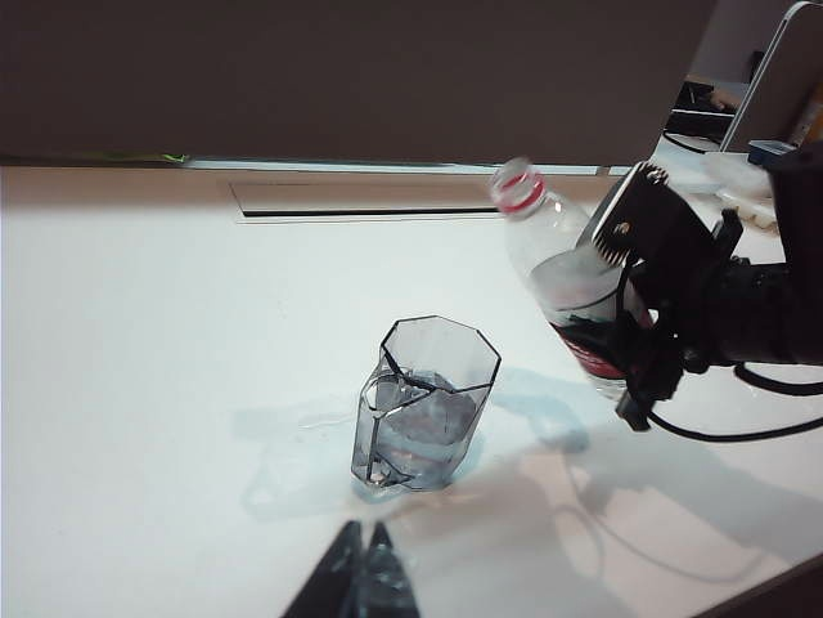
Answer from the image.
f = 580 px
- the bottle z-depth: 36.1 centimeters
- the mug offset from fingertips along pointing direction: 21.7 centimeters
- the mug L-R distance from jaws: 0.9 centimeters right
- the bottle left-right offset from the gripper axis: 8.7 centimeters right
